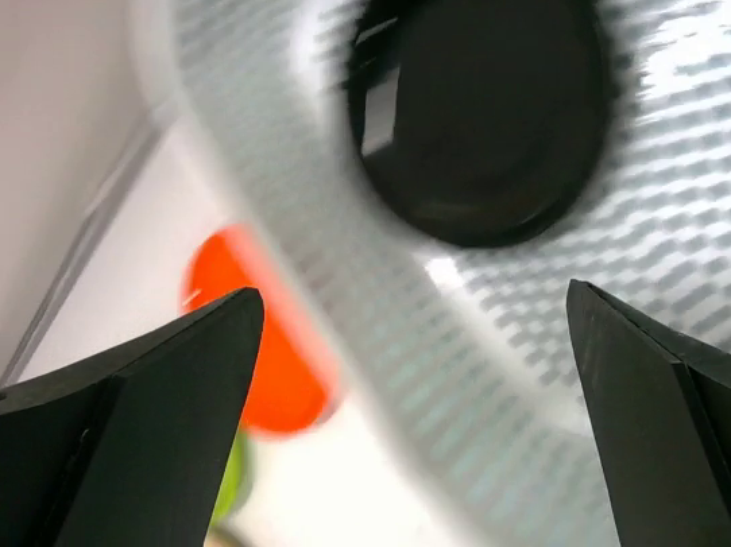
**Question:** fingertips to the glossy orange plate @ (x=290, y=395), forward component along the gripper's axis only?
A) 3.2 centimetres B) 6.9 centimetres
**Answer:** B) 6.9 centimetres

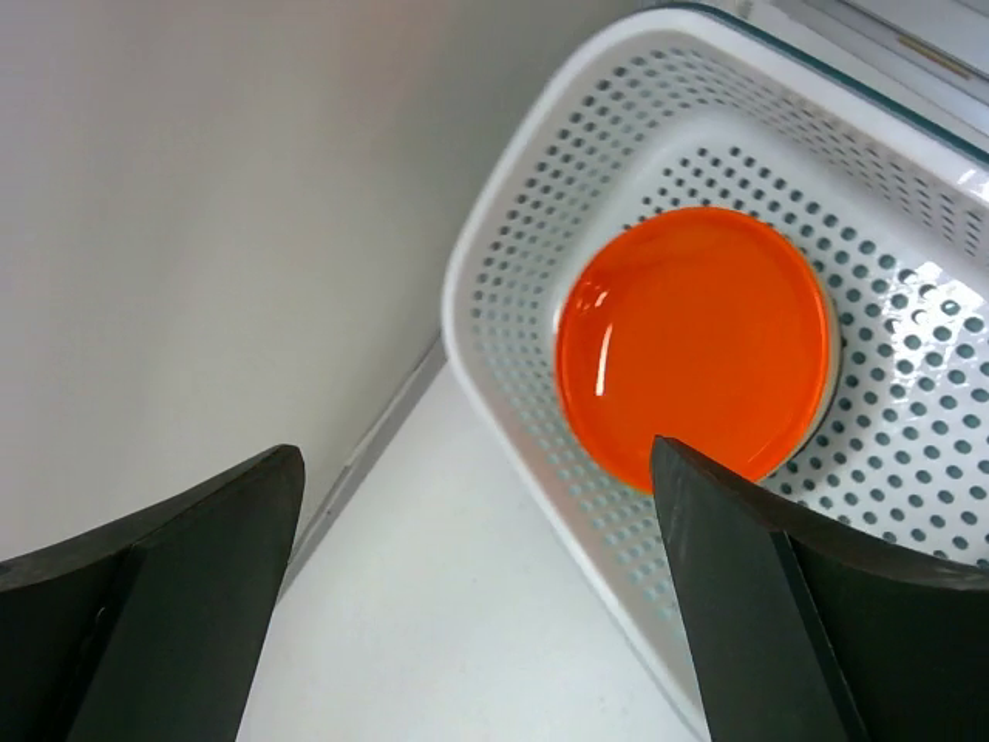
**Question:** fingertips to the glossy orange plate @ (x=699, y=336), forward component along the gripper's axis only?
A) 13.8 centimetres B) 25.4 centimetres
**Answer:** A) 13.8 centimetres

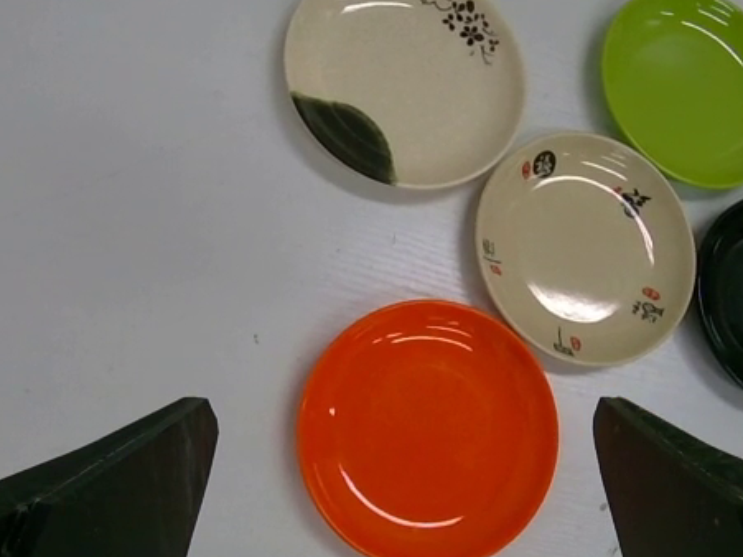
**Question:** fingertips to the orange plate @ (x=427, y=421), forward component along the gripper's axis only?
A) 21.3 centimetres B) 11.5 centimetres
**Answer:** B) 11.5 centimetres

